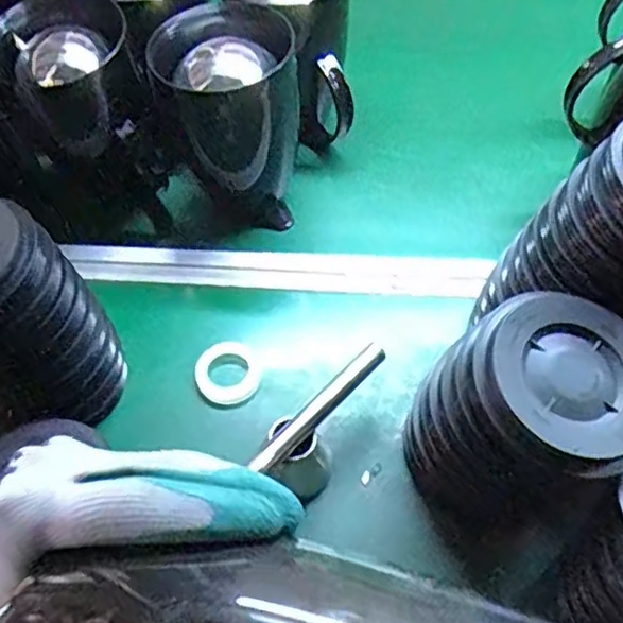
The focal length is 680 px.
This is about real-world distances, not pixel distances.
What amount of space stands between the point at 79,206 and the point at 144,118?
0.437 ft

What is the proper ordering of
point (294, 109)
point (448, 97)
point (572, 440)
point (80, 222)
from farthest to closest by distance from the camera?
point (448, 97), point (80, 222), point (294, 109), point (572, 440)

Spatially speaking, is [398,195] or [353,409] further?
[398,195]

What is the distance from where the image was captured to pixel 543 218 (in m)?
0.513

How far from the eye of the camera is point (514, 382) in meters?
0.421

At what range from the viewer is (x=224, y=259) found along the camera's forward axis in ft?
2.283

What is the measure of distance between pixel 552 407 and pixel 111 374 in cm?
36.1

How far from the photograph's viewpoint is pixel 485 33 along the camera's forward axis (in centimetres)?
86.6

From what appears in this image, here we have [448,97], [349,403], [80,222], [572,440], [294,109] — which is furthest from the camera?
[448,97]

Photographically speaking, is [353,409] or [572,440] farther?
[353,409]

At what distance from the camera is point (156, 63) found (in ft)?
2.046

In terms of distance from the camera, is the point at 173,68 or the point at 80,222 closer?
the point at 173,68

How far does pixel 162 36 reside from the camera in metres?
0.620

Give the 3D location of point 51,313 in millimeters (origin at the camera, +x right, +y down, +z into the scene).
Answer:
(-192, 2, 499)

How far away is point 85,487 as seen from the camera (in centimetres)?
24.0

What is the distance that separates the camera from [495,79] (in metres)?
0.841

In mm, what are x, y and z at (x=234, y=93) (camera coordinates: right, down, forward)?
(-70, -198, 616)

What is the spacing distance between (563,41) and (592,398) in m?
0.628

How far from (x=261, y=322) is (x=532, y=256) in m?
0.254

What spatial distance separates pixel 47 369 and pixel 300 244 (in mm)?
309

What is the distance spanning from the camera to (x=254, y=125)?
2.127 feet

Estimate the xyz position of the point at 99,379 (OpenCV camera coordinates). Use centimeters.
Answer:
(-17.9, 5.7, 57.2)

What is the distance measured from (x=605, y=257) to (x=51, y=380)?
434mm
